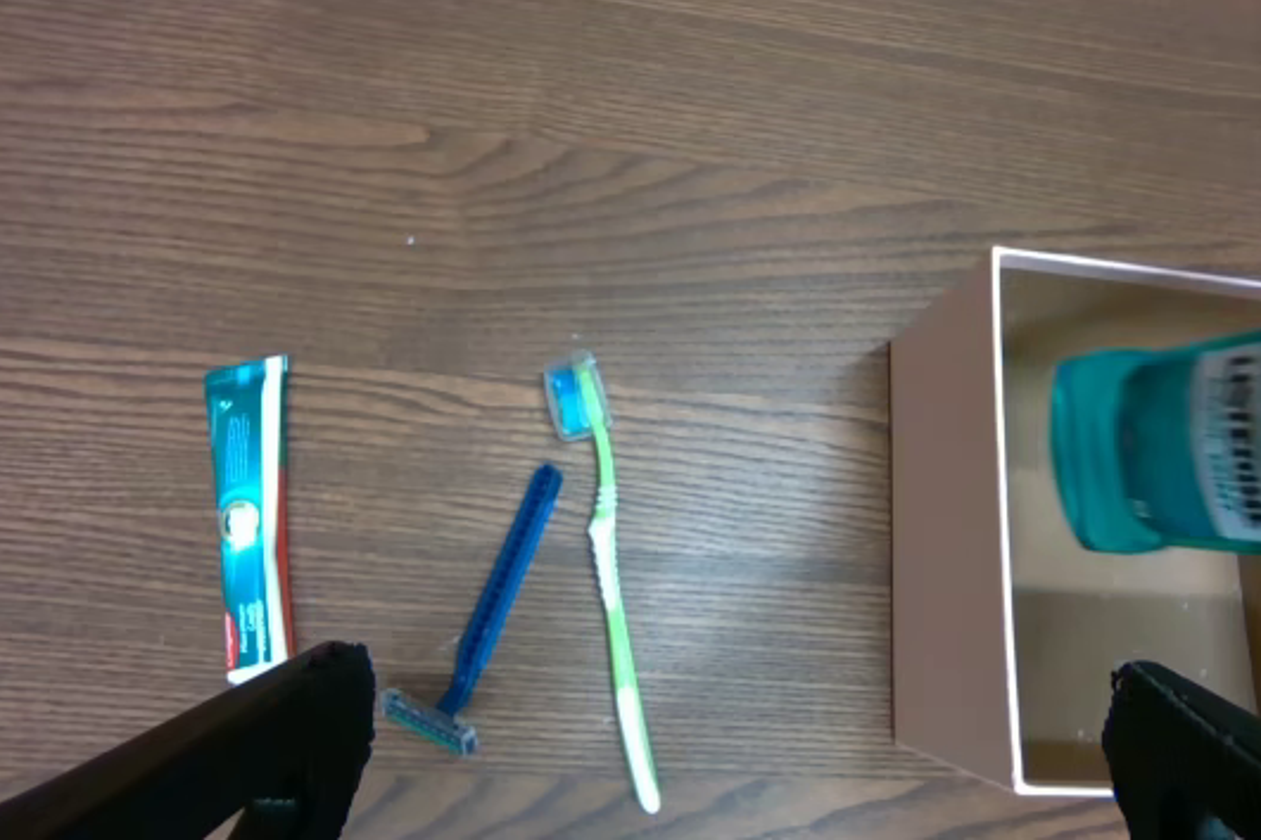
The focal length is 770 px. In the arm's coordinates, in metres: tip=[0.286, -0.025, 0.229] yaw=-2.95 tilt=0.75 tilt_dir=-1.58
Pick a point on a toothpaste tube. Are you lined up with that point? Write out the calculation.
Toothpaste tube: at (245, 387)
Where the gripper would land if lowered vertically: (624, 649)
Error right in the image ≈ -0.158 m
Error up in the image ≈ 0.100 m
Image right, in the arm's axes = (cos(yaw), sin(yaw)) = (cos(-2.95), sin(-2.95)) = (-0.982, -0.190)
Image up, in the arm's axes = (-sin(yaw), cos(yaw)) = (0.190, -0.982)
Move = error right * image right + error up * image up = -0.158 * (-0.982, -0.190) + 0.100 * (0.190, -0.982) = (0.174, -0.068) m
Goal = tip + move = (0.286, -0.025) + (0.174, -0.068) = (0.460, -0.093) m
Length of the move = sqrt(0.174^2 + (-0.068)^2) = 0.187 m
Lined up (within 0.02 m)? 0.187 >= 0.02, so no
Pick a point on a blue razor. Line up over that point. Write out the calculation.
Blue razor: at (435, 722)
Where the gripper would land if lowered vertically: (624, 649)
Error right in the image ≈ -0.069 m
Error up in the image ≈ -0.027 m
Image right, in the arm's axes = (cos(yaw), sin(yaw)) = (cos(-2.95), sin(-2.95)) = (-0.982, -0.190)
Image up, in the arm's axes = (-sin(yaw), cos(yaw)) = (0.190, -0.982)
Move = error right * image right + error up * image up = -0.069 * (-0.982, -0.190) + (-0.027) * (0.190, -0.982) = (0.063, 0.040) m
Goal = tip + move = (0.286, -0.025) + (0.063, 0.040) = (0.349, 0.015) m
Length of the move = sqrt(0.063^2 + 0.040^2) = 0.075 m
Already lined up (within 0.02 m)? 0.075 >= 0.02, so no
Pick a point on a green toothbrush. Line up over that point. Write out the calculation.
Green toothbrush: at (573, 380)
Where the gripper would land if lowered vertically: (624, 649)
Error right in the image ≈ -0.027 m
Error up in the image ≈ 0.111 m
Image right, in the arm's axes = (cos(yaw), sin(yaw)) = (cos(-2.95), sin(-2.95)) = (-0.982, -0.190)
Image up, in the arm's axes = (-sin(yaw), cos(yaw)) = (0.190, -0.982)
Move = error right * image right + error up * image up = -0.027 * (-0.982, -0.190) + 0.111 * (0.190, -0.982) = (0.048, -0.104) m
Goal = tip + move = (0.286, -0.025) + (0.048, -0.104) = (0.334, -0.129) m
Length of the move = sqrt(0.048^2 + (-0.104)^2) = 0.115 m
Already lined up (within 0.02 m)? 0.115 >= 0.02, so no
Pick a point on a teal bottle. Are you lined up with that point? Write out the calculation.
Teal bottle: at (1169, 416)
Where the gripper would land if lowered vertically: (624, 649)
Error right in the image ≈ 0.154 m
Error up in the image ≈ 0.072 m
Image right, in the arm's axes = (cos(yaw), sin(yaw)) = (cos(-2.95), sin(-2.95)) = (-0.982, -0.190)
Image up, in the arm's axes = (-sin(yaw), cos(yaw)) = (0.190, -0.982)
Move = error right * image right + error up * image up = 0.154 * (-0.982, -0.190) + 0.072 * (0.190, -0.982) = (-0.138, -0.100) m
Goal = tip + move = (0.286, -0.025) + (-0.138, -0.100) = (0.148, -0.125) m
Length of the move = sqrt((-0.138)^2 + (-0.100)^2) = 0.170 m
Lined up (within 0.02 m)? 0.170 >= 0.02, so no
